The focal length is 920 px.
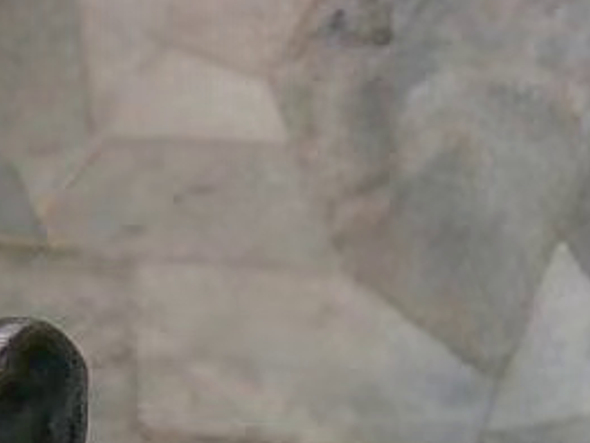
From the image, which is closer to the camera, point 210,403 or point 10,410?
point 10,410

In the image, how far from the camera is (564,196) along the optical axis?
2.691 feet

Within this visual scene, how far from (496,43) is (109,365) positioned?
47.6cm

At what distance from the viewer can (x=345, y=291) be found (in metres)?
0.774

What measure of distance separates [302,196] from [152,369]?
20.4 centimetres

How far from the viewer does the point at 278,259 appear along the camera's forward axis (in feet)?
2.584

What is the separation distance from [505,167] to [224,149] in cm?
25.5

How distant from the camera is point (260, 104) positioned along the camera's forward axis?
2.824 ft

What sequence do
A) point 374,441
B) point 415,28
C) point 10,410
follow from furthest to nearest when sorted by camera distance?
point 415,28
point 374,441
point 10,410

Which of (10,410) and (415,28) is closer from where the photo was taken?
(10,410)

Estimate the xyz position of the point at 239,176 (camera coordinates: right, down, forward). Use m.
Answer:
(-0.049, -0.038, 0.825)

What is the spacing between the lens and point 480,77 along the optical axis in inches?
34.54

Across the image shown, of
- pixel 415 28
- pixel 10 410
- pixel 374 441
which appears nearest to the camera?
pixel 10 410

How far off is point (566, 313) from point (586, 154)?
16.3 centimetres

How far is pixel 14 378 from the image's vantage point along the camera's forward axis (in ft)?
0.271

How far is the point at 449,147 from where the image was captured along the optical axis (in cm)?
84.1

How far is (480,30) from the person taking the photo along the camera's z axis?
90.3 centimetres

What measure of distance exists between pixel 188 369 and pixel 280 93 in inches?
11.04

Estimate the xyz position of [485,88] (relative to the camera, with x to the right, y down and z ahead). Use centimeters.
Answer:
(17.9, -12.3, 87.2)

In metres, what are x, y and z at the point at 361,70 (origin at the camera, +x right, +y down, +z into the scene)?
(0.063, -0.140, 0.879)

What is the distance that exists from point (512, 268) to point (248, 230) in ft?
0.759

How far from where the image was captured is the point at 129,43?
2.928ft
